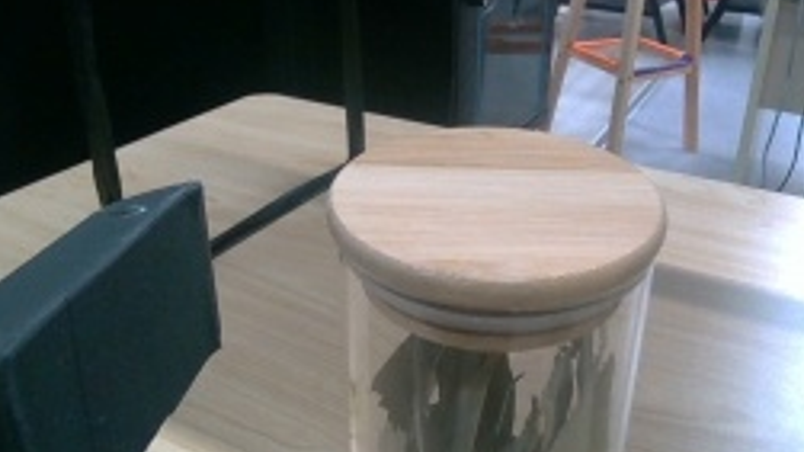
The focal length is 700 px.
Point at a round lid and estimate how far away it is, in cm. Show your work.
Position in the image: (498, 219)
Edges: (331, 222), (664, 222)
Size in the image = 664 - 331 = 333 px
Actual size ≈ 5.8 cm
Distance = focal length · actual size / size in the image = 700 · 5.8 / 333 = 12.2 cm
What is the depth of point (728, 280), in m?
0.369
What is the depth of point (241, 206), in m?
0.427
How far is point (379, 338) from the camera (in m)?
0.120
